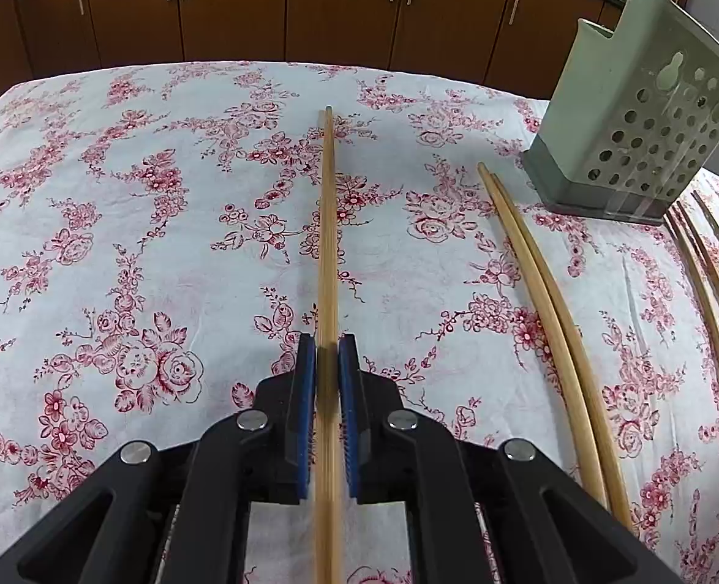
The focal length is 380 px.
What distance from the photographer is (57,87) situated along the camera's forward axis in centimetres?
21.3

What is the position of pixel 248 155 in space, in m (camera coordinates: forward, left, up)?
(0.185, 0.058, 0.072)

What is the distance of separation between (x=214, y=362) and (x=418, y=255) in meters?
0.10

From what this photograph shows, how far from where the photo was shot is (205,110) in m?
0.20

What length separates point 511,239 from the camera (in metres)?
0.18

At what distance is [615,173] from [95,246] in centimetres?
27.8

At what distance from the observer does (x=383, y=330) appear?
14.1 cm

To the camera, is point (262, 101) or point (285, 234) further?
point (262, 101)

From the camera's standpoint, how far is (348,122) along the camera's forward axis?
0.21 meters

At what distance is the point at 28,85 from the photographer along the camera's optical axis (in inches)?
8.52

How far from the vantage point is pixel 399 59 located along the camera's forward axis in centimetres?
114.6

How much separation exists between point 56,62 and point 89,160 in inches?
60.34

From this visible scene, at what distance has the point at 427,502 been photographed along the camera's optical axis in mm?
57

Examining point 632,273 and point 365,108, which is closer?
point 632,273

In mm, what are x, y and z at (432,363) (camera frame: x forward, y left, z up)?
(136, -27, -26)

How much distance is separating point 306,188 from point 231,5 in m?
1.21

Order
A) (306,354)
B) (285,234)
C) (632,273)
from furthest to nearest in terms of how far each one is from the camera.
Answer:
(632,273), (285,234), (306,354)

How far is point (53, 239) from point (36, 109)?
0.17 meters

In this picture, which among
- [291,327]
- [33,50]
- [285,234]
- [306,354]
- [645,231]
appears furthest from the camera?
[33,50]

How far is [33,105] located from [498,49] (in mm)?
1403

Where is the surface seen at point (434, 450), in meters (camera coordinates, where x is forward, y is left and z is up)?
(0.070, -0.015, -0.032)

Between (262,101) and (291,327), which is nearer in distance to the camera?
(291,327)

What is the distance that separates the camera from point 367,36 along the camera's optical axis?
106.8 centimetres
